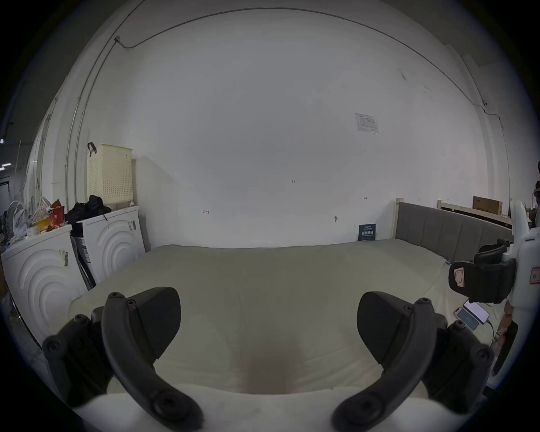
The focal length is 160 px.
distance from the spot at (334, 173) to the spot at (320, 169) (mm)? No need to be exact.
around 116 millimeters
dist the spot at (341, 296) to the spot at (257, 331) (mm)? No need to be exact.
around 343 millimeters
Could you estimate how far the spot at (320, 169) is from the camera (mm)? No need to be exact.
around 1082 millimeters
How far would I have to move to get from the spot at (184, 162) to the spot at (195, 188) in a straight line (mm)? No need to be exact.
around 225 millimeters
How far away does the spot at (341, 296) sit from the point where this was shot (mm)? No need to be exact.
around 530 millimeters
